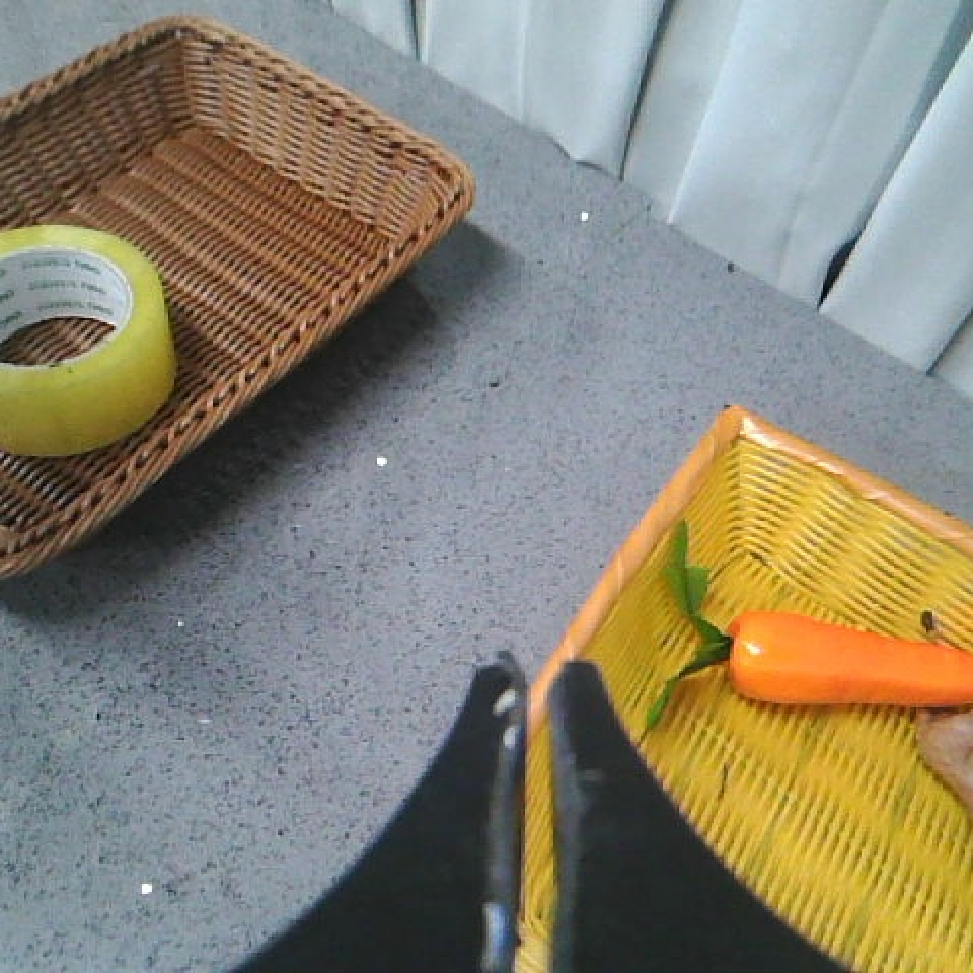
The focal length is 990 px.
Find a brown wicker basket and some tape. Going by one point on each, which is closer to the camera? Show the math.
Brown wicker basket: pixel (280, 201), depth ≈ 60.7 cm
Tape: pixel (19, 278), depth ≈ 49.7 cm
Depths: 49.7 < 60.7
Closer to the camera: tape
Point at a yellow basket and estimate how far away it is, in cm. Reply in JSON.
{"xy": [819, 805], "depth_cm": 43.8}
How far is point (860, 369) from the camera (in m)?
0.609
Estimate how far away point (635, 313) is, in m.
0.612
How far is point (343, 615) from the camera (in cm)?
47.1
